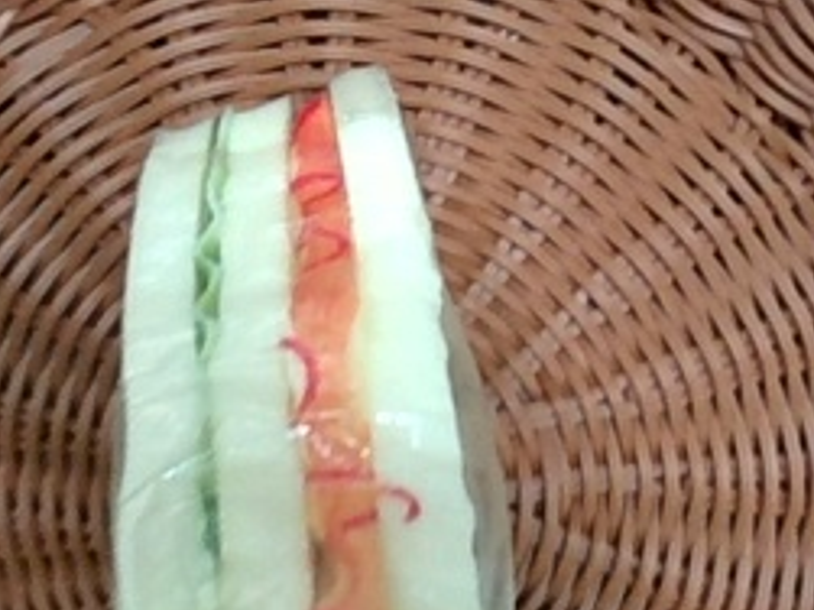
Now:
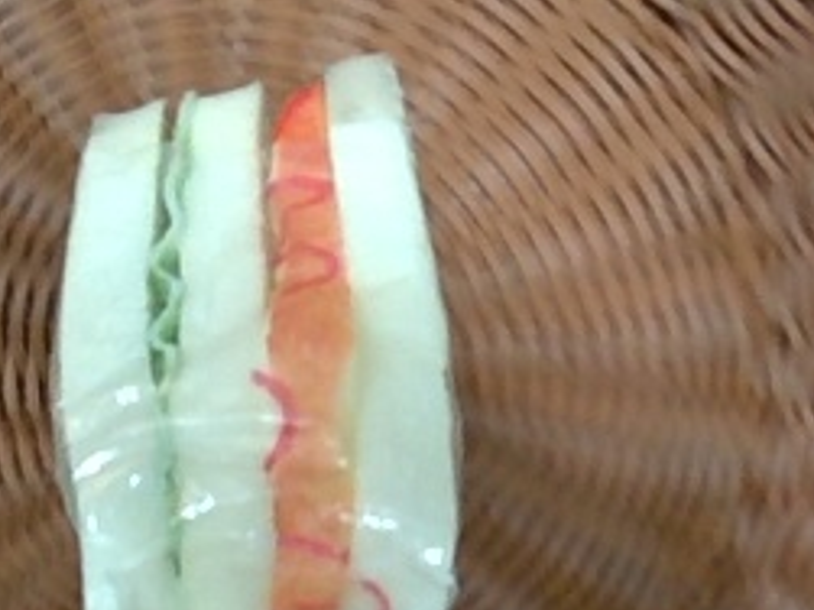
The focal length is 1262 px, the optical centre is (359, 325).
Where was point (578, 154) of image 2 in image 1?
[688, 265]
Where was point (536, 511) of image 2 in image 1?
out of view
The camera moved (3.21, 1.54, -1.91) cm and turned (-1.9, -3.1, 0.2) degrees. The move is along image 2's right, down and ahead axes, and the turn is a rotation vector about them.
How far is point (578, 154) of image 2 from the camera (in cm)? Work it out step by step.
Same point in image 1: (688, 265)
Lens distortion: small
With the camera's turn undone = (688, 265) rotated by (1.9, 3.1, -0.2) degrees = (763, 220)
Shift in x = 763 - 578 = 185 px
Pixels from centre = 763 - 359 = 404 px
Depth = (focal length * move right - pixels from centre * move ahead) / shift = (1262 * 3.21 - 404 * (-1.91)) / 185 = (4051.02 - (-771.64)) / 185 = 4822.66 / 185 = 26.1 cm
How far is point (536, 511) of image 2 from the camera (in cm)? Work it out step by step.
Same point in image 1: out of view, so can't triangulate
Estimated depth ≈ 27.2 cm
